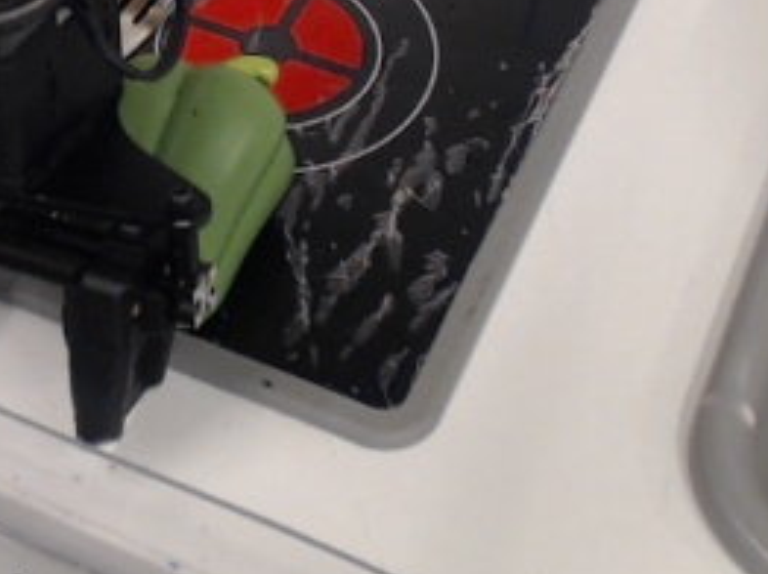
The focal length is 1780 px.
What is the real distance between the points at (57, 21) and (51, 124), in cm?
2.3
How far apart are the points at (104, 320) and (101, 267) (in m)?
0.011
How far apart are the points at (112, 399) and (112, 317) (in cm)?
2.5
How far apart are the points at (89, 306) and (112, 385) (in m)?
0.021
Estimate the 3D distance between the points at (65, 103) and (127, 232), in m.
0.030
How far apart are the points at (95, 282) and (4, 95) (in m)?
0.044
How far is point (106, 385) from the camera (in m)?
0.377
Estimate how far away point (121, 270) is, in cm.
36.5
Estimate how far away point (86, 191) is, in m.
0.364
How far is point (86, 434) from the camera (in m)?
0.391
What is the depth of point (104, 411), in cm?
38.3
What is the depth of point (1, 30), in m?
0.340
